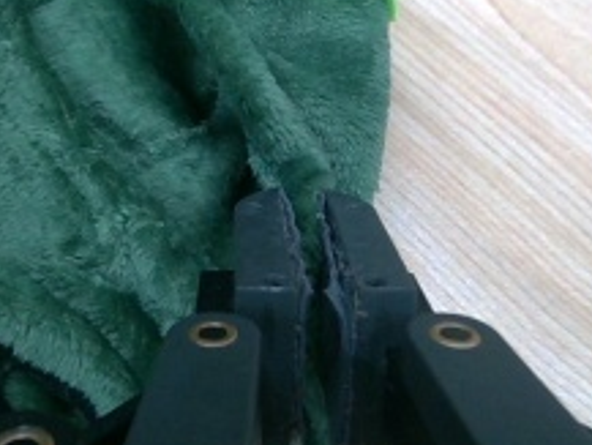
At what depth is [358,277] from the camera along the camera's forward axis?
77mm

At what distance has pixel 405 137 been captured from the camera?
0.16 metres

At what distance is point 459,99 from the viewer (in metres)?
0.17

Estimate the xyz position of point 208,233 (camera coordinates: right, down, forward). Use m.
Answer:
(-0.016, 0.002, 0.110)

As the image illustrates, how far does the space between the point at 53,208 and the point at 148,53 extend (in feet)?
0.15

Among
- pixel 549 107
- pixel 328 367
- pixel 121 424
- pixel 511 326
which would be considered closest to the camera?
pixel 121 424

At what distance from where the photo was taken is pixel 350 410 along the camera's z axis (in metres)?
0.08

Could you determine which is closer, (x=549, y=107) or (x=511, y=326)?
(x=511, y=326)

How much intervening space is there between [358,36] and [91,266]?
0.07 m

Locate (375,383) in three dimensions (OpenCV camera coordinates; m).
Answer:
(0.010, 0.020, 0.077)

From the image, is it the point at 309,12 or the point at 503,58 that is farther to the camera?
the point at 503,58

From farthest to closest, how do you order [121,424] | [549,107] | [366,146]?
[549,107]
[366,146]
[121,424]

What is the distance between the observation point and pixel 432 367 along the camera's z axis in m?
0.07

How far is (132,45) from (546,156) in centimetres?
10.9

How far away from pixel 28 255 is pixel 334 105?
63 mm

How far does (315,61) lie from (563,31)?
9.8cm

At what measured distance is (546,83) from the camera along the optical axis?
0.17 metres

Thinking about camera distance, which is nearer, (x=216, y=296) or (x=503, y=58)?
(x=216, y=296)

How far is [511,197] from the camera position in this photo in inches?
6.08

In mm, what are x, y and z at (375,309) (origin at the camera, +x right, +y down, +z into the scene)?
(10, 11, 76)

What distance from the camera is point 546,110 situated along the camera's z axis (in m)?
0.17

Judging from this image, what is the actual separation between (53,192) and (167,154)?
0.077 feet

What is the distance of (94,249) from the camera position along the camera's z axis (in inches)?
4.13
